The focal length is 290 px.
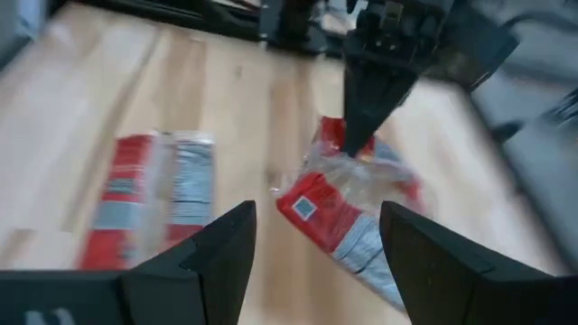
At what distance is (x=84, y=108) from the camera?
0.348 metres

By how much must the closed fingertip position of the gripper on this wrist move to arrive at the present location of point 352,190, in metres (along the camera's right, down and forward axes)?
(0.034, 0.000, 0.110)

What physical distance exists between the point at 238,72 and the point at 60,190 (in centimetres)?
29.0

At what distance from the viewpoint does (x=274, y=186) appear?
1.143 feet

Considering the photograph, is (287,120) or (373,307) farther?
(287,120)

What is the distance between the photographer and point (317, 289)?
0.915 feet

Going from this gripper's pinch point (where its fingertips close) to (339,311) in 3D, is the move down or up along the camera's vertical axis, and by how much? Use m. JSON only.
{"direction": "down", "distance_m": 0.117}

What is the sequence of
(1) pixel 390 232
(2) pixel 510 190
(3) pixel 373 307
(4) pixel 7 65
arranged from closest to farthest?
1. (1) pixel 390 232
2. (3) pixel 373 307
3. (4) pixel 7 65
4. (2) pixel 510 190

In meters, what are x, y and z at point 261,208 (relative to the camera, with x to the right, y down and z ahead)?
(-0.035, 0.047, 0.325)

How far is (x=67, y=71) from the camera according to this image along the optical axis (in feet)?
1.236

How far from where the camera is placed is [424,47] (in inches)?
8.71

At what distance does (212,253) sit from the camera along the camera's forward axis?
66mm

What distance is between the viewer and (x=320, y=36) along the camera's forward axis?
0.551m

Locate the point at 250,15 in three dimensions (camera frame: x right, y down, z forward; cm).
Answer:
(-7.9, -27.7, 53.9)

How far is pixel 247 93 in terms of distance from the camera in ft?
1.453

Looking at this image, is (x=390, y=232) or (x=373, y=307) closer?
(x=390, y=232)

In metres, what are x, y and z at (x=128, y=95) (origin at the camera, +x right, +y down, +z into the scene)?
(-0.215, -0.092, 0.379)

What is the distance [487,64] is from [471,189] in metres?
0.268

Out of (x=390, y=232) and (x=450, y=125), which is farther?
(x=450, y=125)

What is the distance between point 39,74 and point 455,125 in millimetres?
643

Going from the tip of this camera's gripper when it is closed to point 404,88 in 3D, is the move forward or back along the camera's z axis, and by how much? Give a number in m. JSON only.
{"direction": "forward", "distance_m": 0.118}

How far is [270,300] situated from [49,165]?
26.0cm

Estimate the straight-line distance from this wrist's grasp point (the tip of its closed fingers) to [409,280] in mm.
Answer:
37

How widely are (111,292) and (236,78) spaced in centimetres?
45.5

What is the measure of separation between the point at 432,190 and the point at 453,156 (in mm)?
102

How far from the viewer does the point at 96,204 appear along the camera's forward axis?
28.3 centimetres

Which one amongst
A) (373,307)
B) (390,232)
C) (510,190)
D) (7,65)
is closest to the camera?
(390,232)
